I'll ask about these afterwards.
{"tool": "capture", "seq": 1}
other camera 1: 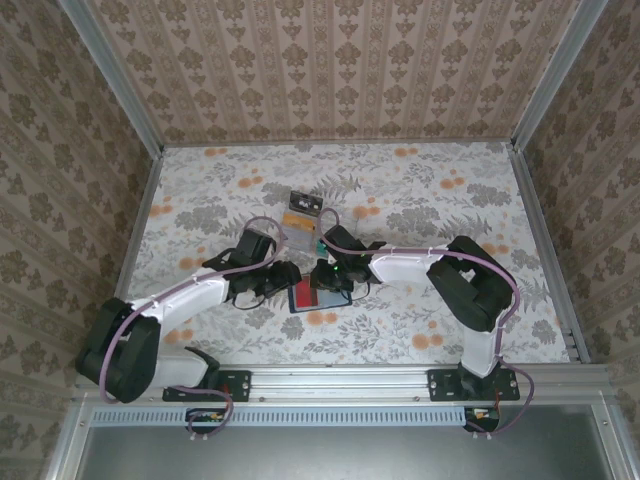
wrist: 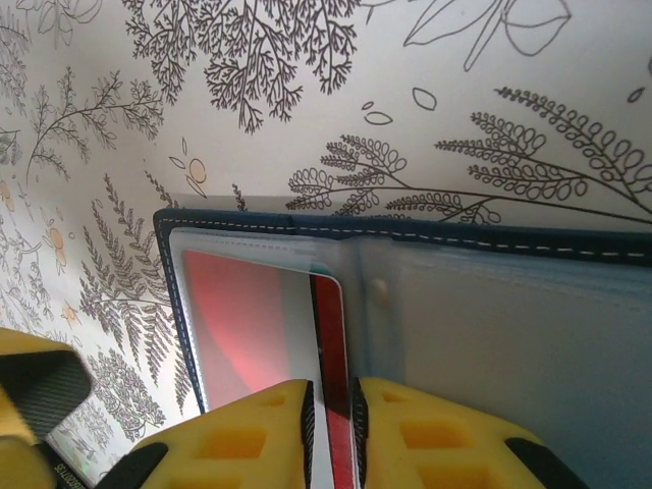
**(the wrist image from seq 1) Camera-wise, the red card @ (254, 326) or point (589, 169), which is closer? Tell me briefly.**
Point (589, 169) is nearer the lens.

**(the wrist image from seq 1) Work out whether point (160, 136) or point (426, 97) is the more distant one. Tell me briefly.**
Point (160, 136), I'd say.

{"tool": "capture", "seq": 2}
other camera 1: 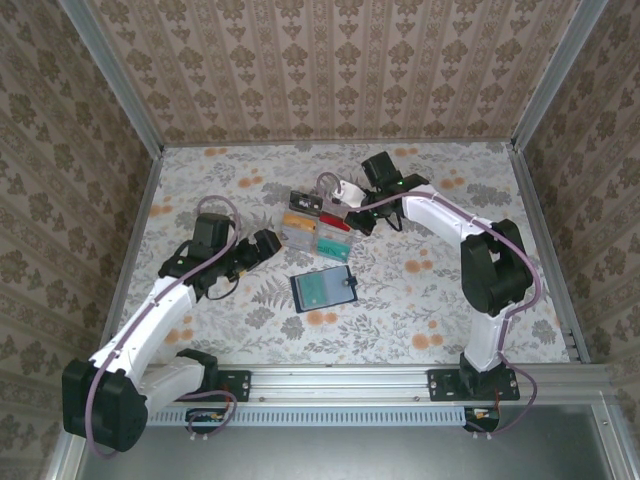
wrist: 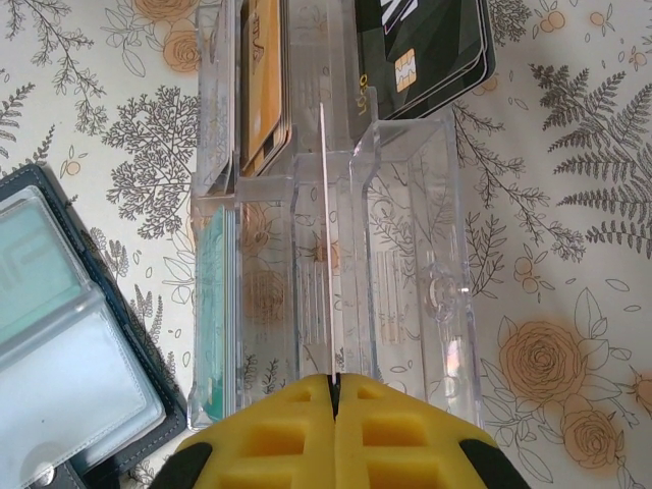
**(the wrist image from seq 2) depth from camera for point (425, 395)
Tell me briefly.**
About 7.6in from the camera.

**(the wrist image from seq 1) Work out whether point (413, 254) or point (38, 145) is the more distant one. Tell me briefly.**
I think point (38, 145).

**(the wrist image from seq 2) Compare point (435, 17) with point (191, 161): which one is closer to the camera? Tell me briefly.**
Point (435, 17) is in front.

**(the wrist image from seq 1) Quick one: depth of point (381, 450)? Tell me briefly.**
I'd say 2.5in.

